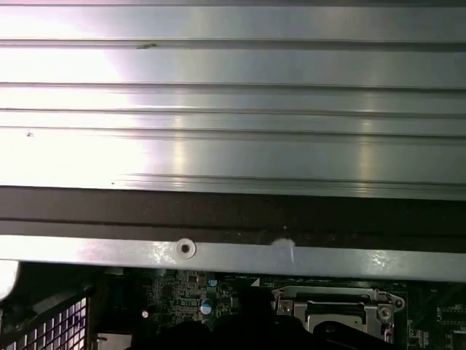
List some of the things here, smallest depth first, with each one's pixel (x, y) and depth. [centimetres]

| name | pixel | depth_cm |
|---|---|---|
| black metal grille | [67, 329] | 16.1 |
| green computer motherboard | [432, 316] | 20.6 |

